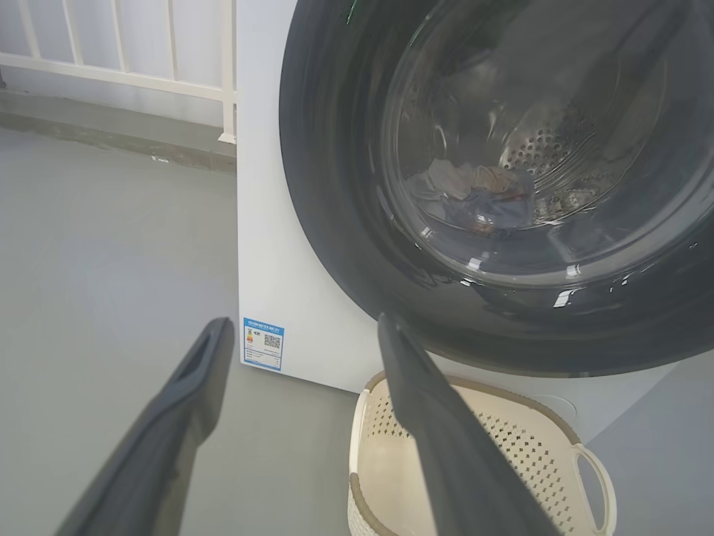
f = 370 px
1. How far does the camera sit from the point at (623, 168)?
It's roughly 386 millimeters from the lens.
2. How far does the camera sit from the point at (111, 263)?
It's roughly 771 millimeters from the lens.
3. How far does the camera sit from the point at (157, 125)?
It's roughly 1162 millimeters from the lens.
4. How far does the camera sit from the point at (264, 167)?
It's roughly 398 millimeters from the lens.
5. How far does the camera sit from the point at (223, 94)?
It's roughly 1060 millimeters from the lens.
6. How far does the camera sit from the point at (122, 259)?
It's roughly 784 millimeters from the lens.
